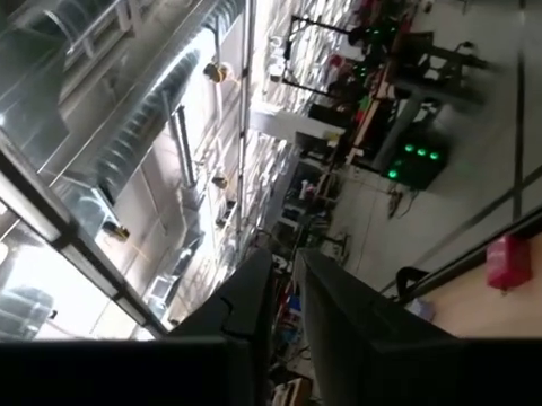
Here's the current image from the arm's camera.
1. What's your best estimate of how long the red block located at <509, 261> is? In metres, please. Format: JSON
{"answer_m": 0.069}
